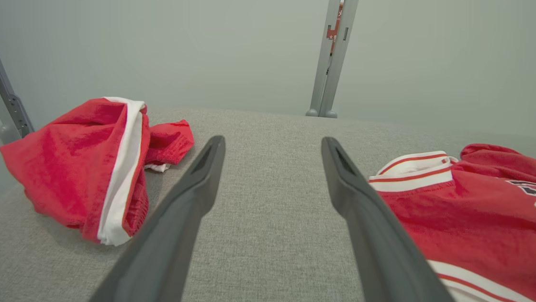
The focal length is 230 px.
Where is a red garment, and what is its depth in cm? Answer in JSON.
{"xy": [75, 162], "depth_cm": 21.1}
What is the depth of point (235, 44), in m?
0.671
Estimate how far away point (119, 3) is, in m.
0.611
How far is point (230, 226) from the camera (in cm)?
22.3
